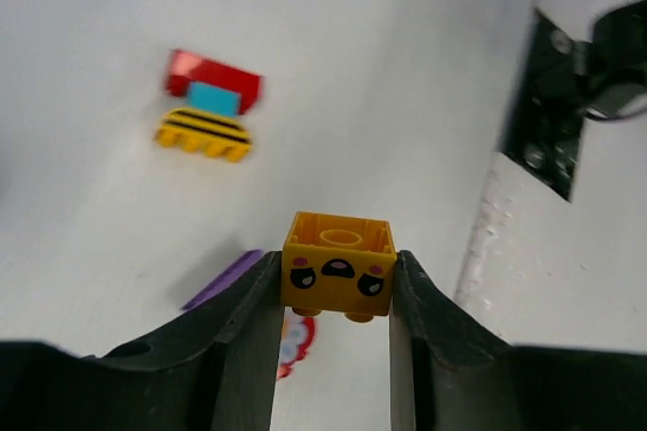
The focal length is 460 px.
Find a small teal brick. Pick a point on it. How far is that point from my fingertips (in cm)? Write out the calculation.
Where the fingertips would meet: pixel (330, 263), depth: about 14.9 cm
Small teal brick: pixel (206, 97), depth: about 31.2 cm
Ahead = object depth - fingertip depth = 31.2 - 14.9 = 16.3 cm
Right of the fingertips: about -9.0 cm
Down from the fingertips: about -9.4 cm
Distance = sqrt(ahead^2 + right^2 + down^2) = sqrt(16.3^2 + (-9.0)^2 + (-9.4)^2) = 20.9 cm
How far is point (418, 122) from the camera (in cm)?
44.1
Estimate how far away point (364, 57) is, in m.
0.421
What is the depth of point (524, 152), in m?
0.505
